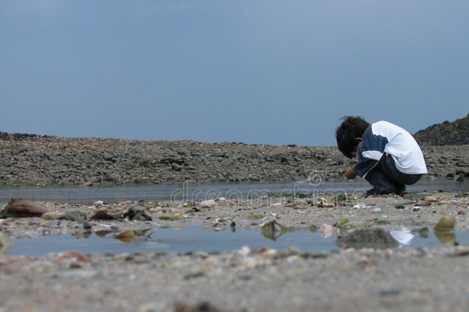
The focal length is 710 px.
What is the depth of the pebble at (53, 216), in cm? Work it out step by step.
Edge pixels: (41, 215), (62, 215)
Real span ≈ 20.9 cm
Span in the image = 62 - 41 = 21 px
Distance = focal length * real span / span in the image = 710 * 20.9 / 21 = 706.6 cm
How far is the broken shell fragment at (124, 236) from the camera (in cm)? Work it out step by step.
Edge pixels: (114, 237), (135, 234)
Real span ≈ 17.6 cm
Span in the image = sqrt((135 - 114)^2 + (237 - 234)^2) = 21 px
Distance = focal length * real span / span in the image = 710 * 17.6 / 21 = 595.0 cm
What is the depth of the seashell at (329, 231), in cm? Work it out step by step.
Edge pixels: (318, 230), (339, 230)
Real span ≈ 17.1 cm
Span in the image = 339 - 318 = 21 px
Distance = focal length * real span / span in the image = 710 * 17.1 / 21 = 578.1 cm
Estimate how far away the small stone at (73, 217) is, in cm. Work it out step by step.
Edge pixels: (62, 214), (86, 218)
Real span ≈ 25.2 cm
Span in the image = sqrt((86 - 62)^2 + (218 - 214)^2) = 24 px
Distance = focal length * real span / span in the image = 710 * 25.2 / 24 = 745.5 cm
